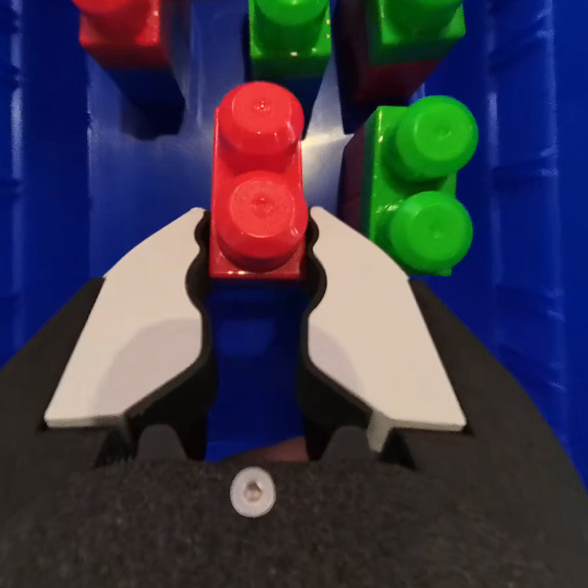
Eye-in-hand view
Of the two, pixel (77, 103) and the two-stud red block at (258, 181), the farther is pixel (77, 103).
Of the two, pixel (360, 427) and pixel (66, 549), the farther is pixel (360, 427).
Of the two, pixel (388, 151) and pixel (412, 384), the farther is pixel (388, 151).
Of the two, pixel (195, 18) and pixel (124, 355), the farther is pixel (195, 18).
